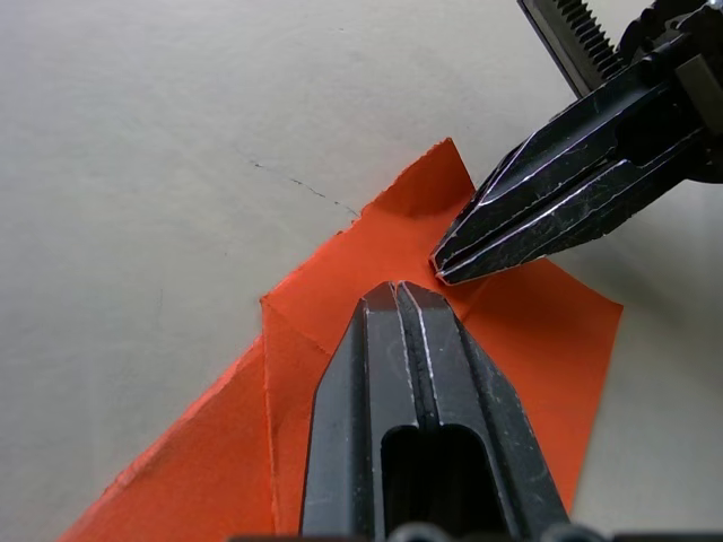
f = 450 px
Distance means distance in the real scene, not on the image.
Going straight from point (x=433, y=59) to point (x=220, y=494) covers 159 millimetres.
The camera sees point (x=145, y=218) at a depth of 96 millimetres.
As for point (x=67, y=447) and point (x=433, y=59), the farther away is point (x=433, y=59).
Going straight from point (x=343, y=27) to point (x=145, y=218) covers 108 millimetres.
A string stretched from point (x=340, y=250) to point (x=67, y=447) would measure 66 millimetres.
Measured from the camera, point (x=340, y=250) is 110 millimetres away.
